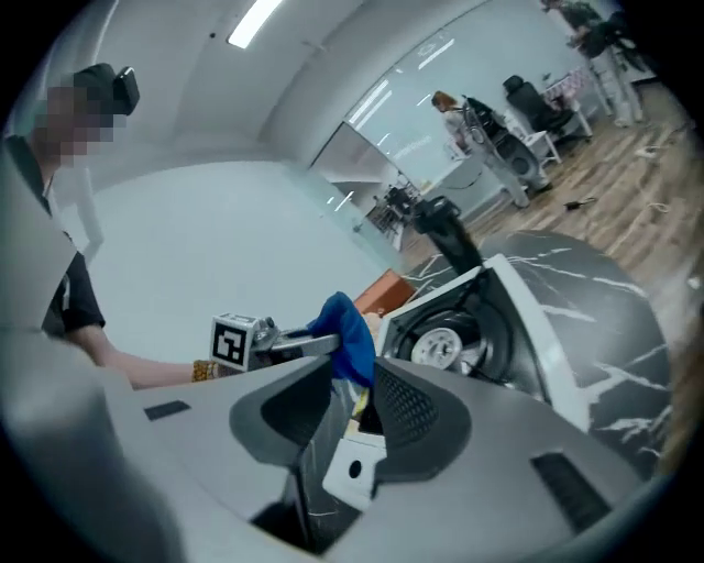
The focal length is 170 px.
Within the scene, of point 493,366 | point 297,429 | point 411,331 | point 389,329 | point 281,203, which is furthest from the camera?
point 281,203

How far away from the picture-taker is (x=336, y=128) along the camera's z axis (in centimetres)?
209.4

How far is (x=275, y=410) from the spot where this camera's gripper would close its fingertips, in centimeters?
5.7

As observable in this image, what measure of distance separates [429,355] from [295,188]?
2.304 metres

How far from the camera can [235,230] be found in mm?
1061

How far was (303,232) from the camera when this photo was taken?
1.539 metres

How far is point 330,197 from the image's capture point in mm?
2426

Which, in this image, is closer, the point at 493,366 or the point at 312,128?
the point at 493,366

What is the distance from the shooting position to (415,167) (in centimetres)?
213.9

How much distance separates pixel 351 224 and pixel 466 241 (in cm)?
210.2

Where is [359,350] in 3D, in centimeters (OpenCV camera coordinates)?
(1.0, 10.2, 22.4)

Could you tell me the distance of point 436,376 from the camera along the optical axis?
70mm

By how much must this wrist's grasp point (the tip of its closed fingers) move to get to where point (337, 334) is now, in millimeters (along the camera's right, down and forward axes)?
(-15, 30, 128)

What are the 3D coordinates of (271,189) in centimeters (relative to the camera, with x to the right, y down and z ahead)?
(-88.9, -96.8, 160.1)

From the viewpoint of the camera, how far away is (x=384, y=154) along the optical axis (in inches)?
85.77

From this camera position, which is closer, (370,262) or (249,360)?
(249,360)

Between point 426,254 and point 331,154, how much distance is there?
2365 millimetres

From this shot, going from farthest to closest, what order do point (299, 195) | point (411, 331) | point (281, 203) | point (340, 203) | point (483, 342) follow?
point (340, 203), point (299, 195), point (281, 203), point (411, 331), point (483, 342)

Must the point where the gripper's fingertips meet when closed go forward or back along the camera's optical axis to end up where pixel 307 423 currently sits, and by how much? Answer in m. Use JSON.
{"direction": "back", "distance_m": 0.031}

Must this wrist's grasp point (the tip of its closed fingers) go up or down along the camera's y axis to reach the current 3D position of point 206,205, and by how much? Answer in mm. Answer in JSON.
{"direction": "up", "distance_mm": 615}

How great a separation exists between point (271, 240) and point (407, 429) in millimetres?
1400

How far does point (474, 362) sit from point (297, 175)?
2778mm

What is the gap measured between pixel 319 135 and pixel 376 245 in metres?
2.036

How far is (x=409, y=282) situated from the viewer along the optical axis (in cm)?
59.4

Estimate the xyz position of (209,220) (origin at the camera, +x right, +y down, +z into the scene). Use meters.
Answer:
(-1.021, -0.411, 0.944)

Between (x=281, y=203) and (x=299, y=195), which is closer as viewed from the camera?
(x=281, y=203)

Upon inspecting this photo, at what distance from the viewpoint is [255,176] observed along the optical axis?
5.113 ft
